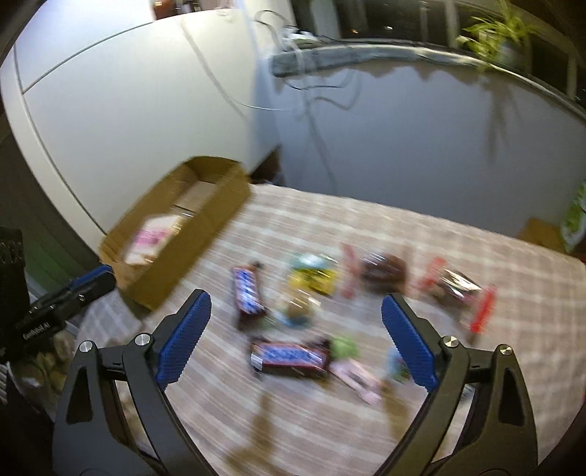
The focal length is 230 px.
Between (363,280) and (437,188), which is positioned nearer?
(363,280)

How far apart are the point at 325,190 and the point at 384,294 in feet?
2.215

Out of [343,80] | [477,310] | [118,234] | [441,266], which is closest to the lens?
[477,310]

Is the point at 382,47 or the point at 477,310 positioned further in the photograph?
the point at 382,47

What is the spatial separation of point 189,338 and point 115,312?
0.307 metres

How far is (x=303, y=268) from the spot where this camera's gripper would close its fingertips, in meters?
0.120

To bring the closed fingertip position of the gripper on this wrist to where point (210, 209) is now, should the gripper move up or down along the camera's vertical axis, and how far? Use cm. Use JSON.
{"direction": "up", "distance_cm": 6.5}

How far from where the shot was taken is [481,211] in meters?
0.564

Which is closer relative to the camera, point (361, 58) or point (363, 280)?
point (363, 280)

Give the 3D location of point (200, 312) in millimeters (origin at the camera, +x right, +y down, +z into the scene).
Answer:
(-44, 39, 95)

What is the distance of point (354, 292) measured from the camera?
0.225 m

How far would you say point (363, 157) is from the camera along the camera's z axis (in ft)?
2.213

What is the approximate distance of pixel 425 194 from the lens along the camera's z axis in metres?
0.645

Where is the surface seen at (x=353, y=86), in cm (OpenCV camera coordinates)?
(16.4, -39.9, 51.9)

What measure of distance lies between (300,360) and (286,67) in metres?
0.691

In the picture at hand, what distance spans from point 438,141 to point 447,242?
439mm

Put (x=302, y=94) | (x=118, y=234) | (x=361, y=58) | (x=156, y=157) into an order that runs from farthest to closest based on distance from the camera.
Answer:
(x=302, y=94) > (x=361, y=58) > (x=156, y=157) > (x=118, y=234)

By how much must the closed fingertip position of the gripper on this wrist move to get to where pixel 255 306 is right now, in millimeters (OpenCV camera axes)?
(-40, 40, 86)

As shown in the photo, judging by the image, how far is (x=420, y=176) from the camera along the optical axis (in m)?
0.614

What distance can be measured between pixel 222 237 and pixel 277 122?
561 millimetres

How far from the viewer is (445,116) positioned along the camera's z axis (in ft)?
1.466

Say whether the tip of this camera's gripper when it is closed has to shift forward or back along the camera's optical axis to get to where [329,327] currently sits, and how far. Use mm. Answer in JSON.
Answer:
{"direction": "forward", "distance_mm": 76}

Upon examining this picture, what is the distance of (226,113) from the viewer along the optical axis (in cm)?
52.8

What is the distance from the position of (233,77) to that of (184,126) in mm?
215

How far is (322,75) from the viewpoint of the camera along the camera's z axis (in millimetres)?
529

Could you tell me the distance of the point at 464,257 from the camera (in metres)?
0.213

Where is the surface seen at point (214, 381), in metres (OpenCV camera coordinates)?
(-0.080, 0.152, 0.179)
